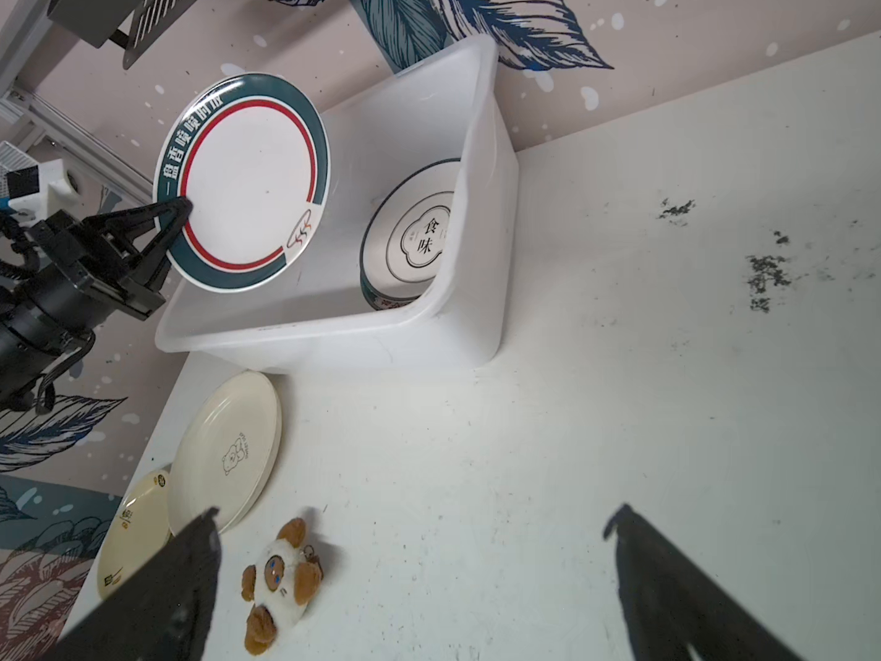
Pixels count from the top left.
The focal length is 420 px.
1. Which way should you move, and how far in each direction, so you point directly at the brown-and-white panda toy?
left by 12.0 cm / down by 29.5 cm
2. how far till the fingertips are even with the brown-and-white panda toy
16.5 cm
